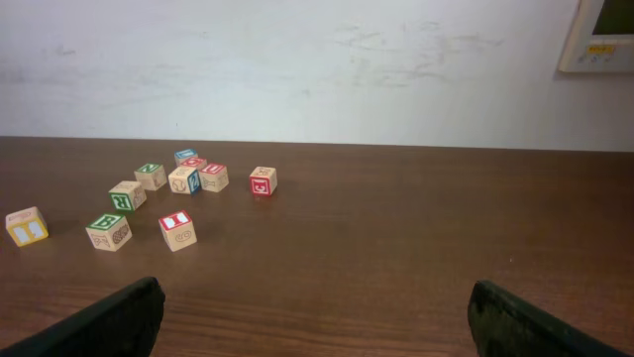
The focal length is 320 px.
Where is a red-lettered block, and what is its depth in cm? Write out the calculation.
Location: (263, 178)
Opposite edges: (250, 180), (276, 180)
Span in the image = 276 − 250 = 26 px
Physical span ≈ 3.9 cm
Depth = focal length × physical span ÷ span in the image = 320 × 3.9 ÷ 26 = 48.0 cm
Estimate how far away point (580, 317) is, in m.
0.280
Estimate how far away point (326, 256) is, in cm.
35.6
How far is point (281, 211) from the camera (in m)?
0.434
